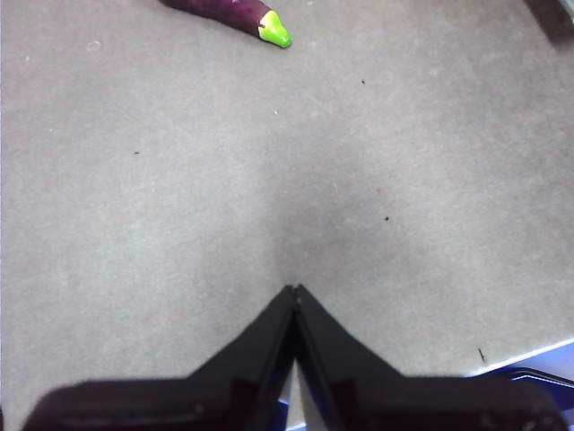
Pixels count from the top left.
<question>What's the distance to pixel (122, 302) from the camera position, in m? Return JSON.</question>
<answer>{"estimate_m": 0.325}</answer>
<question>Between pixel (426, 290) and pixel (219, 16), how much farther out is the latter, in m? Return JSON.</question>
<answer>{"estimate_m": 0.107}</answer>
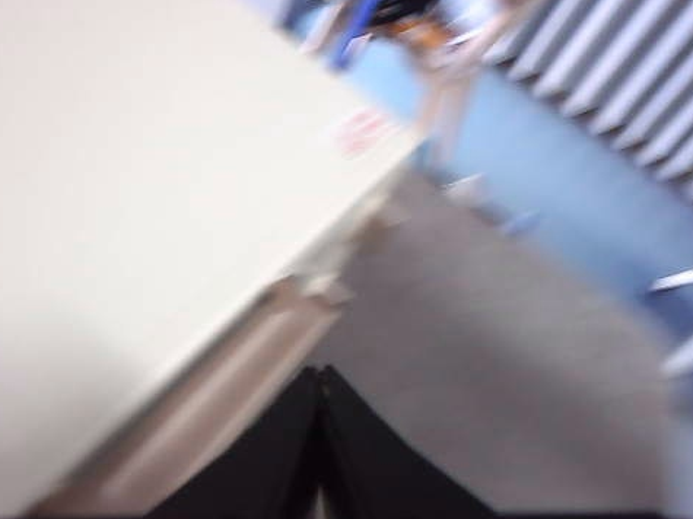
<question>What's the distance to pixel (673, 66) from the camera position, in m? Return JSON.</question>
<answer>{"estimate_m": 2.854}</answer>
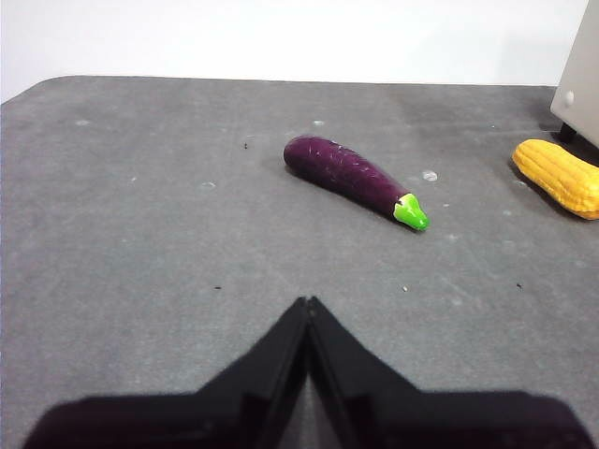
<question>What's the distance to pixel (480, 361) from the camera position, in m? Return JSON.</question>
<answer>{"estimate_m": 0.255}</answer>
